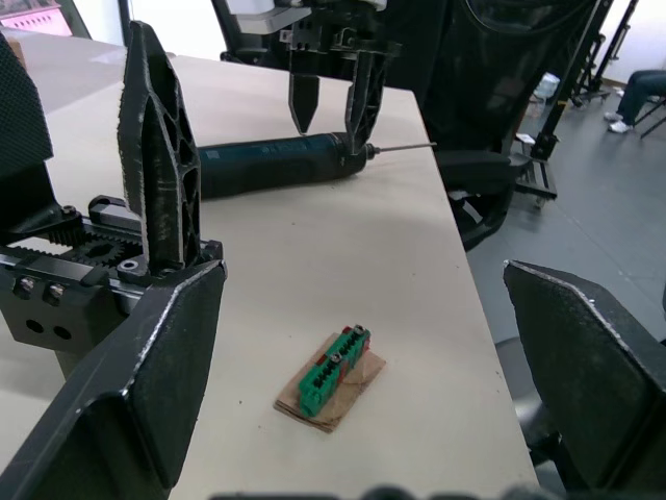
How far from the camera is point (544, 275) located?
83 mm

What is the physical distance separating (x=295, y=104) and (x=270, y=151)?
0.053m

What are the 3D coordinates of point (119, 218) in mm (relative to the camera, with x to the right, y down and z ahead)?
(-84, -11, 159)

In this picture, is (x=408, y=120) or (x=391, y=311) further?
(x=408, y=120)

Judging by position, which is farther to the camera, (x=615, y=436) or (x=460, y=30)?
(x=460, y=30)

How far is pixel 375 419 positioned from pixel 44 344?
129mm

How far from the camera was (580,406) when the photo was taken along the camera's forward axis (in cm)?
7.1

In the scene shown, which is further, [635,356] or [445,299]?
[445,299]

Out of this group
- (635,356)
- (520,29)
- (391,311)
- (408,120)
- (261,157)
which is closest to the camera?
(635,356)

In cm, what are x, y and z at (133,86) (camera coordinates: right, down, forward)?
(-5.4, -4.3, 10.9)

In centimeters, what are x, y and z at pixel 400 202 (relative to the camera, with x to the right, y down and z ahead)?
(5.6, -3.8, 34.6)

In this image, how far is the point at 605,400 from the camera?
0.215 feet

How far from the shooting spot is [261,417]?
0.171 meters

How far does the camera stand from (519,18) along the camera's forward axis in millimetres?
828

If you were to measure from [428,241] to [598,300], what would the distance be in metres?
0.230

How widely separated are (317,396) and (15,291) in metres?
0.111

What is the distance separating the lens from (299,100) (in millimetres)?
339

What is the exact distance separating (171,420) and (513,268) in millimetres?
79

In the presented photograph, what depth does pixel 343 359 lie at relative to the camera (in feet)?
0.593

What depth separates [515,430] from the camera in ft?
0.587

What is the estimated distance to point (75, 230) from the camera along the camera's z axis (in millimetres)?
158

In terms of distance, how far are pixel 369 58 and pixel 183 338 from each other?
261 millimetres

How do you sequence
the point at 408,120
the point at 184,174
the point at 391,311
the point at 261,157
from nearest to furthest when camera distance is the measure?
the point at 184,174, the point at 391,311, the point at 261,157, the point at 408,120
